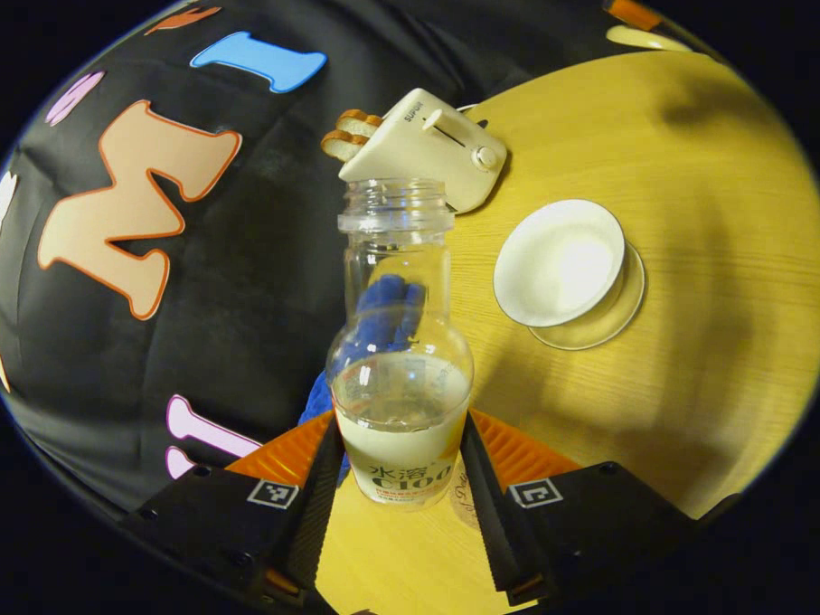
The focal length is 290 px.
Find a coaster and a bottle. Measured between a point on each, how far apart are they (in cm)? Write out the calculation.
Coaster: at (598, 324), depth: about 15.9 cm
Bottle: at (398, 367), depth: about 9.5 cm
Offset across the image: about 13.0 cm
Depth offset = 15.9 - 9.5 = 6.4 cm
Distance = sqrt(offset across the image^2 + depth offset^2) = sqrt(13.0^2 + 6.4^2) = 14.5 cm
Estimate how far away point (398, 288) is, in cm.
9.2
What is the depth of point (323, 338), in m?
0.52
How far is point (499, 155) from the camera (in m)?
0.32
